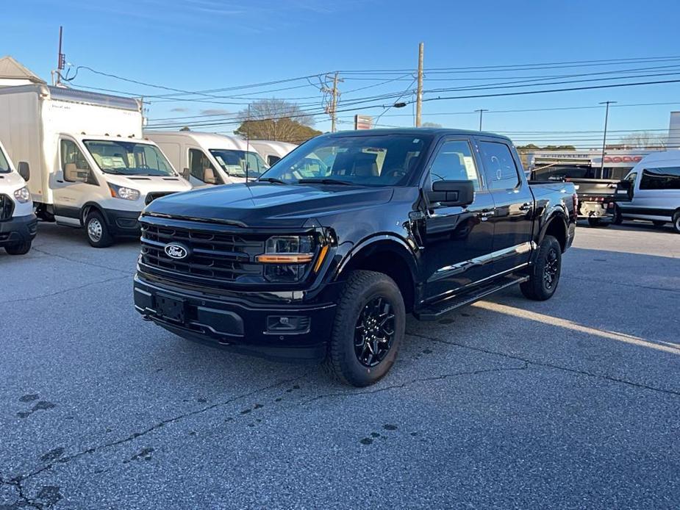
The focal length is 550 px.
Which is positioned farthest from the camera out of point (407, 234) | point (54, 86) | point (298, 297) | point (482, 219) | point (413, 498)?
point (54, 86)

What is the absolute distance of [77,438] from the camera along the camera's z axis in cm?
317

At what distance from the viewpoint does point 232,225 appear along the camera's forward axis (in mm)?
3494

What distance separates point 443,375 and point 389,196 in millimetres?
1447

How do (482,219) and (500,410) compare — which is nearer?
(500,410)

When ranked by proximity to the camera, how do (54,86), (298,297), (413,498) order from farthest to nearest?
(54,86), (298,297), (413,498)

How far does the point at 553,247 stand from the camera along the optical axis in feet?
21.8

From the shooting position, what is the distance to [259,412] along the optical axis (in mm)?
3572

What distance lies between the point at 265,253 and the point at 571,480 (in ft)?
6.99

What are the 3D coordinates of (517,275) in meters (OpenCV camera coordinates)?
(1.98, 0.23, 6.12)

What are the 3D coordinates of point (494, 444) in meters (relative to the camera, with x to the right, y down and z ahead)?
(0.90, 1.11, 3.22)

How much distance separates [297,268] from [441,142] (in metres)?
2.02

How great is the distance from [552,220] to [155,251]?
4747 millimetres

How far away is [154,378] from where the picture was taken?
4055 millimetres

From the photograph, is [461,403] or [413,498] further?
[461,403]

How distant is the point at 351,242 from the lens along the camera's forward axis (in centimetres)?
368

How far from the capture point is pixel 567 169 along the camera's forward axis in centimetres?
2350

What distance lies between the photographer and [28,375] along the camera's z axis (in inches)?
161

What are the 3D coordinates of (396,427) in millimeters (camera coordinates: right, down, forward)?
(351, 1070, 3414)

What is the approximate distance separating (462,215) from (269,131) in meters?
46.7

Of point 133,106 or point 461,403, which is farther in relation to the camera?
point 133,106

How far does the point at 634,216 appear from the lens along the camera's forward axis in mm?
17859

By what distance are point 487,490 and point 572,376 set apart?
1.88 meters
